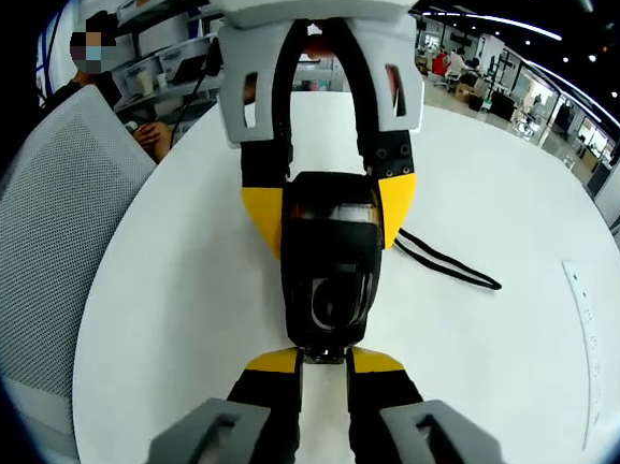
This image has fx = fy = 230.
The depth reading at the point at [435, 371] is 4.5 inches.
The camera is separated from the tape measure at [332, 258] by 3.4 inches.
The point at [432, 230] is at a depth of 7.5 inches.
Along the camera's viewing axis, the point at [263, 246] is 7.1 inches out.
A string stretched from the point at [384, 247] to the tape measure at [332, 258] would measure 1.9 inches.
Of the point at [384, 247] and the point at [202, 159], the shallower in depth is the point at [384, 247].
